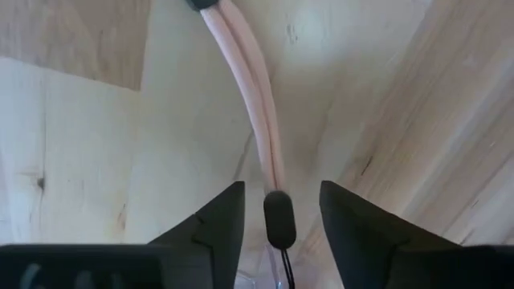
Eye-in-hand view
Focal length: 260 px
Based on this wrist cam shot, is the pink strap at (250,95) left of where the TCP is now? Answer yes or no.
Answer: yes
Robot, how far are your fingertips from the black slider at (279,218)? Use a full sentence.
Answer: From the end effector fingertips to the black slider at (279,218) it is 1.2 cm.
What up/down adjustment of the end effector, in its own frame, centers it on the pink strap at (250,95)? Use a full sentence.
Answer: In gripper coordinates, the vertical delta from the gripper's pointing axis to the pink strap at (250,95) is 4.0 cm up.
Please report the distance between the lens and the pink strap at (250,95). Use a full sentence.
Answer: Measured from the camera, the pink strap at (250,95) is 9.4 cm away.
